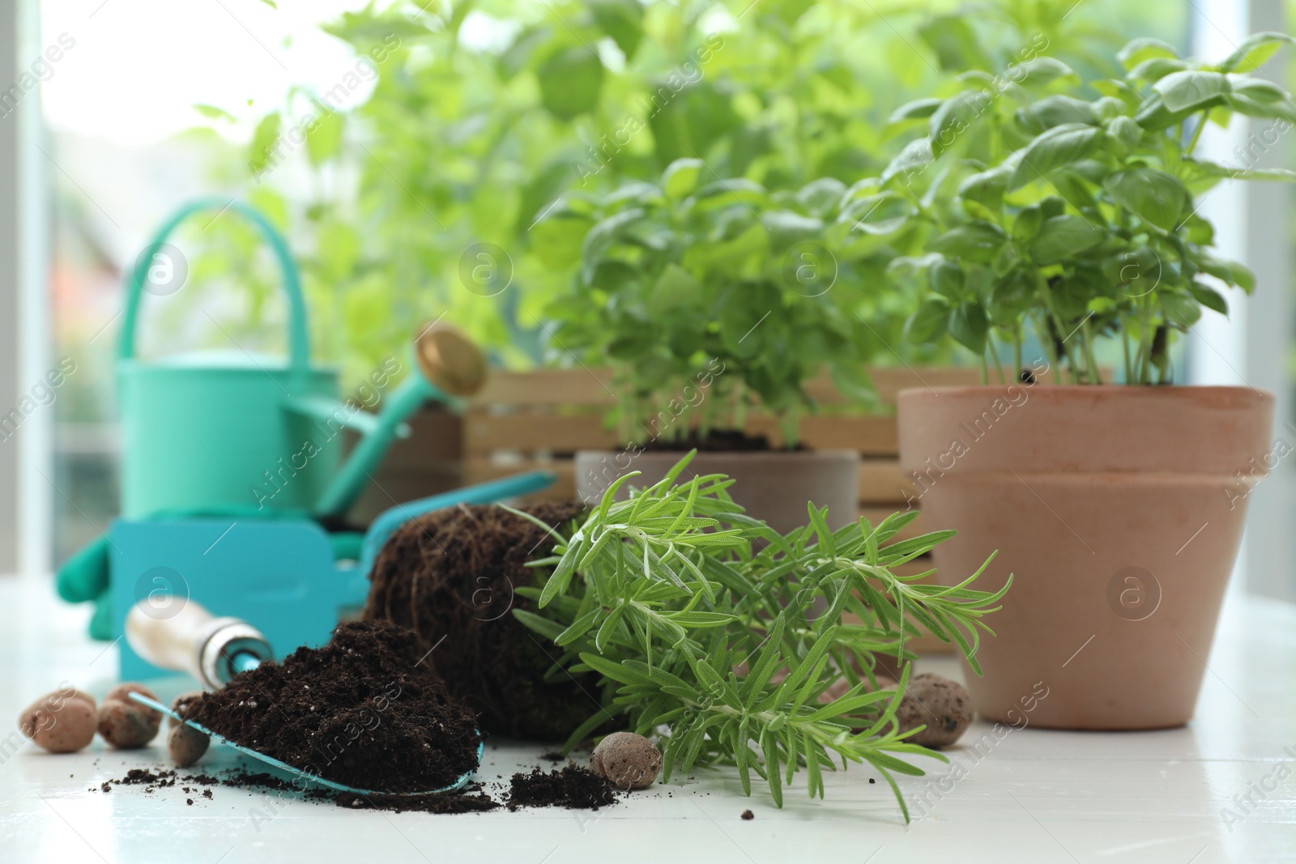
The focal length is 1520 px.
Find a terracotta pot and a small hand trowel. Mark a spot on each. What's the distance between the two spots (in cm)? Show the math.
Terracotta pot: pixel (1090, 535), depth ≈ 57.2 cm
Small hand trowel: pixel (219, 666), depth ≈ 58.8 cm
Difference across the image ≈ 33.6 cm
Depth difference = 58.8 − 57.2 = 1.6 cm
Straight-line distance = √(difference across the image² + depth difference²) = √(33.6² + 1.6²) = 33.6 cm
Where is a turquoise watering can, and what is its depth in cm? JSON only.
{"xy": [259, 410], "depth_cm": 81.0}
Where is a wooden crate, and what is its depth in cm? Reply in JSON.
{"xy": [587, 397], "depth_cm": 84.1}
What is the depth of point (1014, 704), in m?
0.591
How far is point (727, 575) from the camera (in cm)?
52.6
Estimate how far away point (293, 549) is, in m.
0.687
